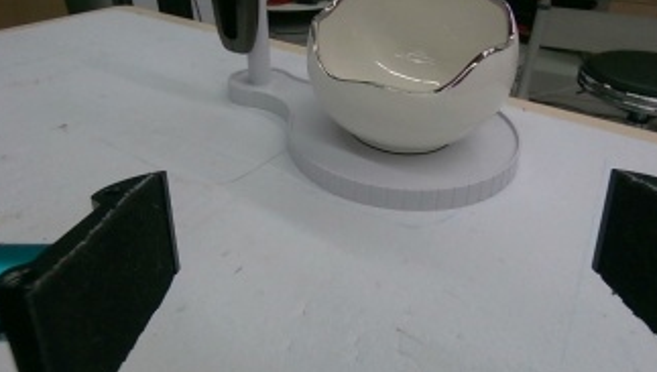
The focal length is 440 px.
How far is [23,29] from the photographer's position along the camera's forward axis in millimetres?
566

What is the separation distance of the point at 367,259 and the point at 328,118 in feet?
0.436

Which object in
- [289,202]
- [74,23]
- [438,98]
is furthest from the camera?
[74,23]

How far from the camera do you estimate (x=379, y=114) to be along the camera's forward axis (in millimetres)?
253

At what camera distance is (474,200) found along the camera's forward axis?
0.894 feet

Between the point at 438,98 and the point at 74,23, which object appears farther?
the point at 74,23

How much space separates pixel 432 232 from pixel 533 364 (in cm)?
8.5

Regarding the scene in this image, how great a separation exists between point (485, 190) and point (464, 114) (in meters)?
0.052

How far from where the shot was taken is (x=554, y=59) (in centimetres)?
216.7

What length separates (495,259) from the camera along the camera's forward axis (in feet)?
0.758

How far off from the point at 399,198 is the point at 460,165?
0.049 meters

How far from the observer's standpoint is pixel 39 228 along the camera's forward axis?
249 millimetres

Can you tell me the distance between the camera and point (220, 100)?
389 millimetres

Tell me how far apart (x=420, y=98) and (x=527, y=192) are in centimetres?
10.2

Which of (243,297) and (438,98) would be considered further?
(438,98)

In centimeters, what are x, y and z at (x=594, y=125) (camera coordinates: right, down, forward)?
(22.3, -5.1, 36.2)

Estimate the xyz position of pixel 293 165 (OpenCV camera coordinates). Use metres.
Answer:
(-0.023, -0.014, 0.303)

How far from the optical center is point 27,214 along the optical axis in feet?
0.854

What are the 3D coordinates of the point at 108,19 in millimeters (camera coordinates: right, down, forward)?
(-307, -234, 612)

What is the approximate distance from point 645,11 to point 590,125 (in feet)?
6.027

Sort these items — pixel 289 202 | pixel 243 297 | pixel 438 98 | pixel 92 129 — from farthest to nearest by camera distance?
pixel 92 129
pixel 289 202
pixel 438 98
pixel 243 297

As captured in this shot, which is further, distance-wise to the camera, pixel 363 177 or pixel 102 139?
pixel 102 139

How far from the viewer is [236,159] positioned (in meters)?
0.309
